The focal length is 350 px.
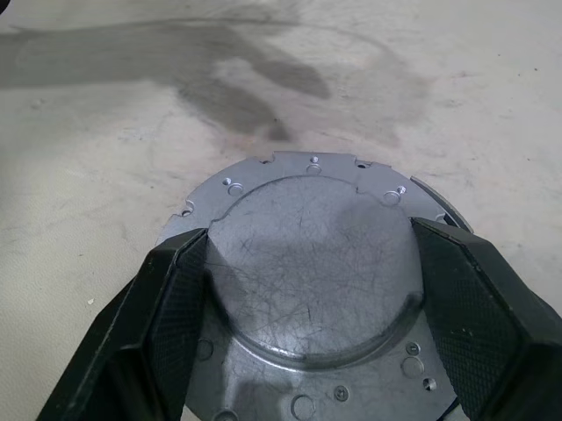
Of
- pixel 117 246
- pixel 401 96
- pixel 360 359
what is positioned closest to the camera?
pixel 360 359

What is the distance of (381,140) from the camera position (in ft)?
0.546

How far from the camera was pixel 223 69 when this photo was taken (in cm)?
19.4

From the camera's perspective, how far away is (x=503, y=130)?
173mm

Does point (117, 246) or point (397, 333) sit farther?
point (117, 246)

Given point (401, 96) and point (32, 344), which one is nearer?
point (32, 344)

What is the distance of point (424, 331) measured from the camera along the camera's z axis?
0.285 ft

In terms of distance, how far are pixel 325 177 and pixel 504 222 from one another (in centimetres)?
8.0

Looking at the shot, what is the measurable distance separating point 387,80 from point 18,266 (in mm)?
195

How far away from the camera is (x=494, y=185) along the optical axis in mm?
148

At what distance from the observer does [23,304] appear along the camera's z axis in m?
0.111

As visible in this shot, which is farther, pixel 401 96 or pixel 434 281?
pixel 401 96

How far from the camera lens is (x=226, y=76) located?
19.1 centimetres

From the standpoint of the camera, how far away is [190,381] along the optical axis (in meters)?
0.082

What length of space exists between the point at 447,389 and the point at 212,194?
3.24 inches

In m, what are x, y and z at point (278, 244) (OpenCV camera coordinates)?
(0.001, 0.010, 0.099)

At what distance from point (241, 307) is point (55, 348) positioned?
0.062 metres

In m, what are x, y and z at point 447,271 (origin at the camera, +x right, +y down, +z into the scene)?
(0.040, 0.014, 0.080)

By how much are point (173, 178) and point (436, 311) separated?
0.111 m

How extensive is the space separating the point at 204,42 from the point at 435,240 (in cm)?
18.4

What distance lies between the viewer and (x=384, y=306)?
89mm

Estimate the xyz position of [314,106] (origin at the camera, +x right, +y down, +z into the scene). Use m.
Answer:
(0.020, -0.053, 0.178)

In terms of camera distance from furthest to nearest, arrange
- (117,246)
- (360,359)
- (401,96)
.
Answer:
1. (401,96)
2. (117,246)
3. (360,359)
